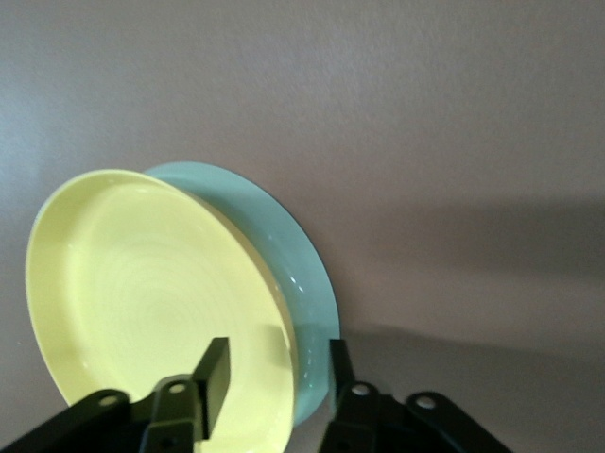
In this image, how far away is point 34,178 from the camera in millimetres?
256

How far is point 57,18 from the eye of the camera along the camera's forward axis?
216 mm

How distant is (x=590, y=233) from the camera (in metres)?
0.137

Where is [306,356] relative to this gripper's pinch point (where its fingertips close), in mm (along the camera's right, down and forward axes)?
(12, 2, 12)

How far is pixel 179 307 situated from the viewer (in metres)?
0.193

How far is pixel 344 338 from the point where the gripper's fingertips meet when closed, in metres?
0.039

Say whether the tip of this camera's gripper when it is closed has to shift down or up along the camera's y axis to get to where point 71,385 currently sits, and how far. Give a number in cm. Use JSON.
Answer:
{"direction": "down", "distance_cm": 3.7}

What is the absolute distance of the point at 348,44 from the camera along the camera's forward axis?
0.156m

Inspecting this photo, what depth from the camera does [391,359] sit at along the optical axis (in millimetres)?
180

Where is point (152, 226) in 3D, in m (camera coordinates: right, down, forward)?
(-0.078, -0.001, 0.187)

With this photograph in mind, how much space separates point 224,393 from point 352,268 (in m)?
0.080

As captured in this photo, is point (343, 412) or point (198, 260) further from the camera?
point (198, 260)

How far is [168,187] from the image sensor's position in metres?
0.168

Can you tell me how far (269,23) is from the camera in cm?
16.7

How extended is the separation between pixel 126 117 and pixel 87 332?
0.134 metres

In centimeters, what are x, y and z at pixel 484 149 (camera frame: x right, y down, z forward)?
(7.1, -3.1, 14.5)

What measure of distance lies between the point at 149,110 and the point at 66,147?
0.252 feet

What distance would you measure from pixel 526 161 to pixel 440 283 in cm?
6.1

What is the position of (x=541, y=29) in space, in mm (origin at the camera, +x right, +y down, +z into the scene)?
(84, -71, 129)

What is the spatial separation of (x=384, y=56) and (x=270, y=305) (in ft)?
0.387

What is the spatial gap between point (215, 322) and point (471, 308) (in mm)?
122

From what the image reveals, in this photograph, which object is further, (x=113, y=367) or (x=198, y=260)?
(x=113, y=367)

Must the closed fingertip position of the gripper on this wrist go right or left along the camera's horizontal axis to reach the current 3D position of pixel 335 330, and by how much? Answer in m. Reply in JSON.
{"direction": "right", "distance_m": 0.026}

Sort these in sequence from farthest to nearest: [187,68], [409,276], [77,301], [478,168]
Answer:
[77,301] → [187,68] → [409,276] → [478,168]

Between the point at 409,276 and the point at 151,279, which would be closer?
the point at 409,276

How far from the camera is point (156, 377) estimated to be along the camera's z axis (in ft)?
0.698

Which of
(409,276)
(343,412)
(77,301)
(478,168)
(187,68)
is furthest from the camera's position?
(77,301)
